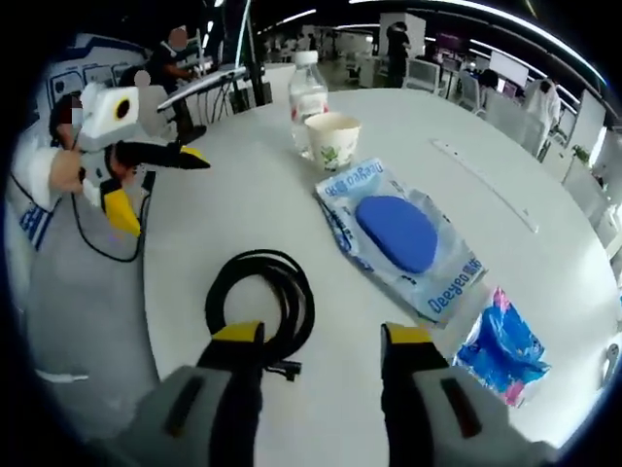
[INFO] farther item, the large white round counter @ (243,165) vs the spot at (342,63): the spot at (342,63)
[INFO] camera-to-spot at (284,301) distance: 7.1 inches
[INFO] the spot at (257,236) distance from viewpoint: 9.0 inches
[INFO] the spot at (243,254) vs the spot at (348,325) farther: the spot at (243,254)
[INFO] camera range to the spot at (403,273): 7.4 inches
[INFO] the spot at (470,168) depth estimate: 12.3 inches
[INFO] dist the spot at (470,168) to the large white round counter @ (243,165): 17.3 inches
